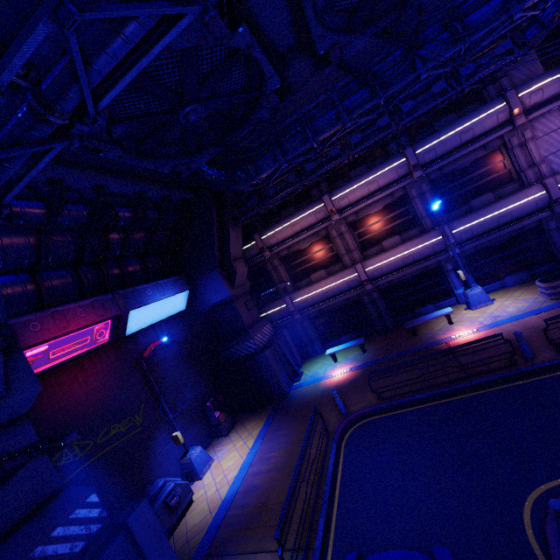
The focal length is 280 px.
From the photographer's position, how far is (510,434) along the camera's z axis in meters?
7.55

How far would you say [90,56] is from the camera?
3072 millimetres

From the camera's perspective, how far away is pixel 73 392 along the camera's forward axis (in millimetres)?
10211

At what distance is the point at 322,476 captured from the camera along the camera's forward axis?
8969 mm

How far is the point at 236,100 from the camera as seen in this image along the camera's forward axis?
8.39 m

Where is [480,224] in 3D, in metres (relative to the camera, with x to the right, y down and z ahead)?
(10.52, -2.91, 14.67)

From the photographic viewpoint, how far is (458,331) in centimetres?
1366

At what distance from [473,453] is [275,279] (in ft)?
46.3

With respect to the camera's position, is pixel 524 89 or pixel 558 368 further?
pixel 524 89

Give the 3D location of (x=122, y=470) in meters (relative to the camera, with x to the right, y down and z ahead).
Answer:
(-5.93, 7.18, 10.57)

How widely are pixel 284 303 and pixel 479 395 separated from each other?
11.7m

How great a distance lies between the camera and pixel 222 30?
5.73 m

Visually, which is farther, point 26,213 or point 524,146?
point 524,146

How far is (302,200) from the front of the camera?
726 inches

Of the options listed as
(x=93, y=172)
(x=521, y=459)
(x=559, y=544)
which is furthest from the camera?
(x=93, y=172)

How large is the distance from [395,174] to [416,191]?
1.65 meters

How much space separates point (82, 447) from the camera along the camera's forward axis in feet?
32.1

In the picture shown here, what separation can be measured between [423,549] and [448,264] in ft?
45.1

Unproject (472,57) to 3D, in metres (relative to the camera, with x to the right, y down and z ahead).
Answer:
(8.12, -9.42, 11.84)

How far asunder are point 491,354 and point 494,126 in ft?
37.4

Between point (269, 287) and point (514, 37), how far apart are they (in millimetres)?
17090

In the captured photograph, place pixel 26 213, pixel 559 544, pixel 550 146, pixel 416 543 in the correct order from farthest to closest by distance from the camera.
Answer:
pixel 550 146, pixel 26 213, pixel 416 543, pixel 559 544

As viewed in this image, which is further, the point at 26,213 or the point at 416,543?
the point at 26,213
